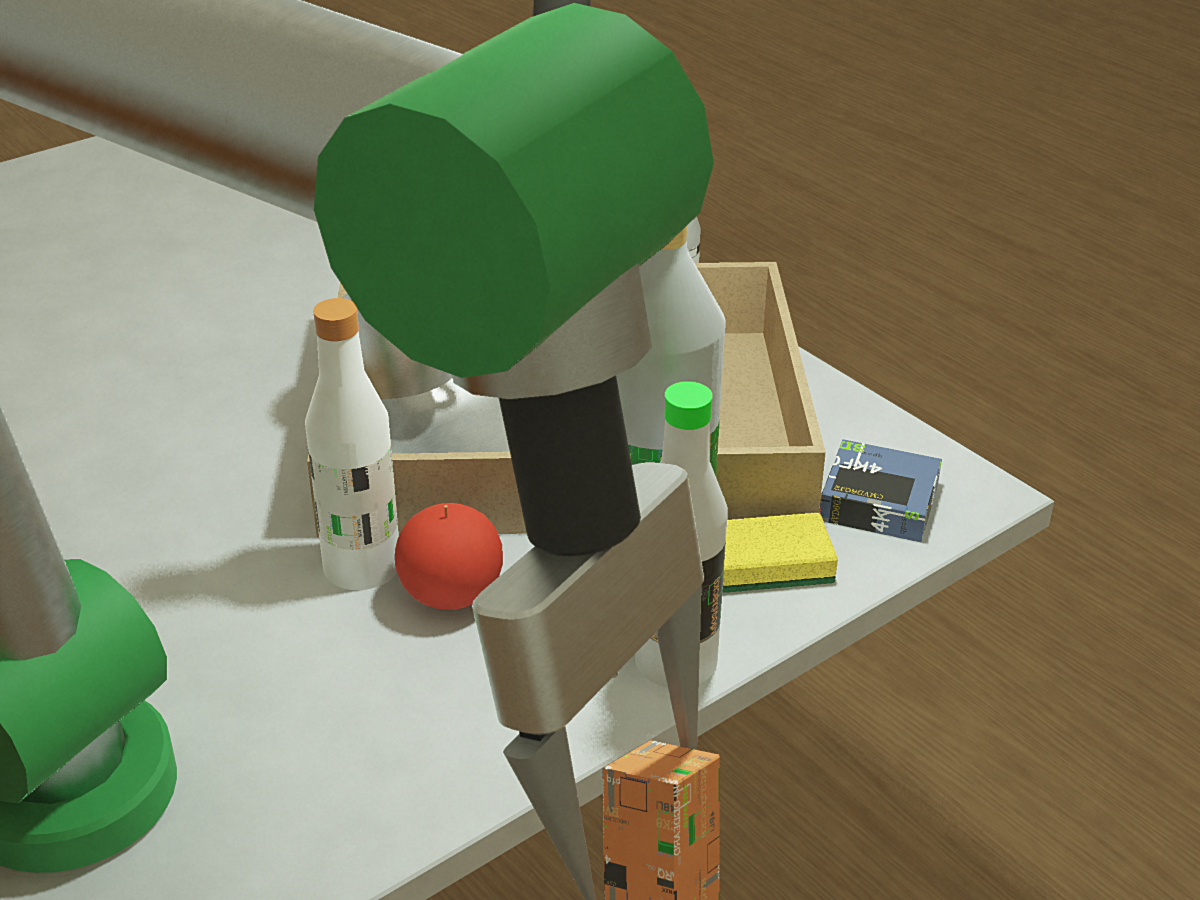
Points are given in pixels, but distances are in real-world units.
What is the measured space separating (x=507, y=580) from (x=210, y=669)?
578mm

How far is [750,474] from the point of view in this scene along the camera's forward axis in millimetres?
1249

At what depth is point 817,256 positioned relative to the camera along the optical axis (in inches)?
119.68

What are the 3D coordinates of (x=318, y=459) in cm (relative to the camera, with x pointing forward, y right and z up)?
(115.4, -20.3, -0.7)

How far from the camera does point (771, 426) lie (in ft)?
4.567

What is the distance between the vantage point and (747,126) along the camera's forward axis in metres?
3.511

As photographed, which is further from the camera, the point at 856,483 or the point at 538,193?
the point at 856,483

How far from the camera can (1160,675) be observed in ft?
6.966

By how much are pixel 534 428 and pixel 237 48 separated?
0.183 metres

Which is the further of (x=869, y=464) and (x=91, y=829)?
(x=869, y=464)

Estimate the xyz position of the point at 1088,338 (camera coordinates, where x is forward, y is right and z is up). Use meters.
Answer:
(2.807, 0.859, 0.196)

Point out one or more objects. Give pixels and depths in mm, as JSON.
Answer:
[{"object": "box", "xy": [880, 490], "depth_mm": 1277}]

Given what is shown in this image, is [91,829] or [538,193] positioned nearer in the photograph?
[538,193]

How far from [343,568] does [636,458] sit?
25.3 cm

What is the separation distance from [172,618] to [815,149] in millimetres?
2483

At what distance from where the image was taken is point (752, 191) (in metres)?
3.258

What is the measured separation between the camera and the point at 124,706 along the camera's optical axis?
992 mm

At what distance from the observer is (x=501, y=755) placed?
1082 millimetres
